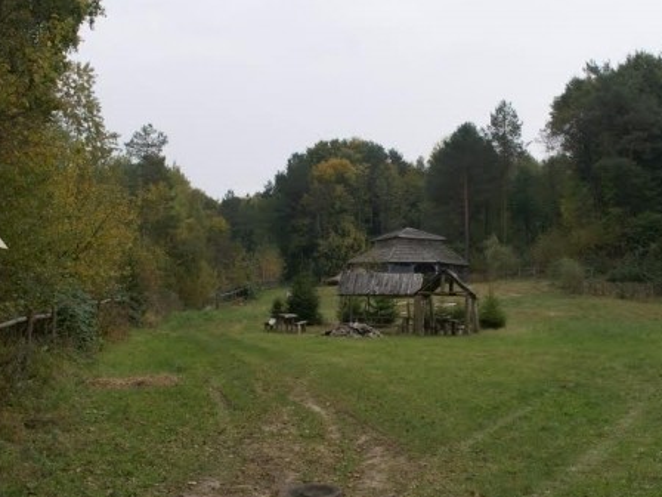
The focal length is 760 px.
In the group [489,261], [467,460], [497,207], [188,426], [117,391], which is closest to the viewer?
[467,460]

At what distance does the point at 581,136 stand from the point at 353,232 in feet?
66.8

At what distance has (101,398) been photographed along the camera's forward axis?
13375 millimetres

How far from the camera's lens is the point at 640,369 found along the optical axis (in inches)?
685

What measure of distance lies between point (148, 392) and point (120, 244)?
9335mm

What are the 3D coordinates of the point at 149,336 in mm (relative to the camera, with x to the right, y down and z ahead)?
(-6411, 3146, 27306)

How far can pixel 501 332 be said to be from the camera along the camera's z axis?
30407 millimetres

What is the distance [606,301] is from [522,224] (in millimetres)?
27399

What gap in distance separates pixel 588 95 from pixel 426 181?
16.2 m

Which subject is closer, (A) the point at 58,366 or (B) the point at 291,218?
(A) the point at 58,366

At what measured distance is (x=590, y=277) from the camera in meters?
49.5

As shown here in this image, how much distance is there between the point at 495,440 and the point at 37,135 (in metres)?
8.76

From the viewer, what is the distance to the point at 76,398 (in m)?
13.1

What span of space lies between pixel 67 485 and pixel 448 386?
346 inches

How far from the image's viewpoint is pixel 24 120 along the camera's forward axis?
38.4ft

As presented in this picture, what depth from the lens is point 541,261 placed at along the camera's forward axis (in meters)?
56.8

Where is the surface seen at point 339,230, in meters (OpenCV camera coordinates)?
(0.78, -1.62, 69.68)

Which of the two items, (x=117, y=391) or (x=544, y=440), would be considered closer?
(x=544, y=440)

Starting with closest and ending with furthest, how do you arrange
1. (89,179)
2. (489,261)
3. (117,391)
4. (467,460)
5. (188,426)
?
1. (467,460)
2. (188,426)
3. (117,391)
4. (89,179)
5. (489,261)

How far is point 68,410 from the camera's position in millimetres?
11903

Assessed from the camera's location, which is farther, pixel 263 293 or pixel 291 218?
pixel 291 218

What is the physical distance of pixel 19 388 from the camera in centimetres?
1229

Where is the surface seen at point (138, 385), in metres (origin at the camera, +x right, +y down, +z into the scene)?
(-3.79, 2.71, 15.11)
